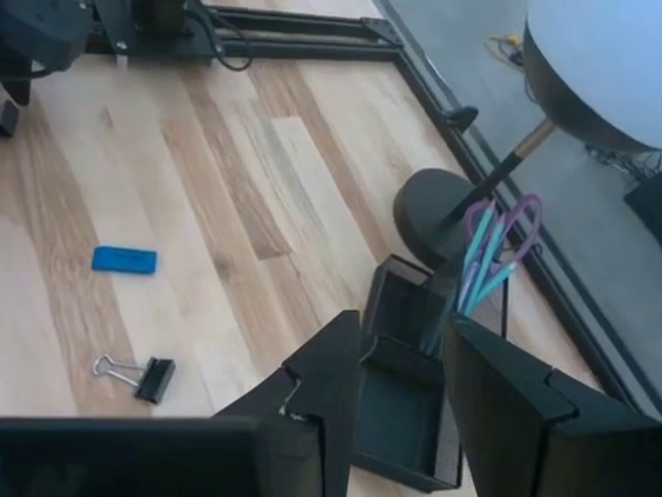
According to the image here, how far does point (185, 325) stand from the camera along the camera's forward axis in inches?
15.54

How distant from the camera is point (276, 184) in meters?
0.513

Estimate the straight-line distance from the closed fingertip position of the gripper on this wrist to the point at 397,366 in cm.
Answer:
34.1

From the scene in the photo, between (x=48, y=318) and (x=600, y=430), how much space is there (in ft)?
1.310

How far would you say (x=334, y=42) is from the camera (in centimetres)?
67.0

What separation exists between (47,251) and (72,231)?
0.027 meters

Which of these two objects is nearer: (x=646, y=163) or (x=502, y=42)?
(x=646, y=163)

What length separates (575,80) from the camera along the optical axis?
328 millimetres

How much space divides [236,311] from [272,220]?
11.3 cm

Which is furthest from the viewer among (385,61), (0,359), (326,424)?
(385,61)

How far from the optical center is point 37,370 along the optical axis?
33.9 centimetres

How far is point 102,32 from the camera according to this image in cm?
50.3

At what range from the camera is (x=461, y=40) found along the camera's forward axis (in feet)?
9.642

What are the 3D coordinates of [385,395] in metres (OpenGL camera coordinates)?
(0.053, -0.141, -0.425)

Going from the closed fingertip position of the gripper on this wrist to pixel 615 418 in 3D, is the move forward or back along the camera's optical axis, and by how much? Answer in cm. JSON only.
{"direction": "back", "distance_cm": 5.2}

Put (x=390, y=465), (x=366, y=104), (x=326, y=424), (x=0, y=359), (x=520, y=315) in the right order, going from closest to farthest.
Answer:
(x=326, y=424)
(x=0, y=359)
(x=390, y=465)
(x=520, y=315)
(x=366, y=104)

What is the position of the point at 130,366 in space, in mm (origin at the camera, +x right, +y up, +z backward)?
(-158, -93, -361)

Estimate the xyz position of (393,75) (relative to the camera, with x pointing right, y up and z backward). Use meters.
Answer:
(0.102, 0.279, -0.716)

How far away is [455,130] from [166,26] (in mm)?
415

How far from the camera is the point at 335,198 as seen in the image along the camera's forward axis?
0.535 m

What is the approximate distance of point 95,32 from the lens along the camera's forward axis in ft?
1.638

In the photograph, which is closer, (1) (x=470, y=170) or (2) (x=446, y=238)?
(2) (x=446, y=238)

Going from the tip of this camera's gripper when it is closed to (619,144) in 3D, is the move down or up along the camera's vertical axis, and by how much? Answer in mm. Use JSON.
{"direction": "up", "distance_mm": 106}

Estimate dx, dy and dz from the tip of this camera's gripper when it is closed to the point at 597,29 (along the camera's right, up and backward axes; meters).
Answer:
(0.179, 0.181, -0.209)

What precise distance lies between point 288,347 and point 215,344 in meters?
0.066

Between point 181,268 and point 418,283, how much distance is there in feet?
0.806

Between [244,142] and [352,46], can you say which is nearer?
[244,142]
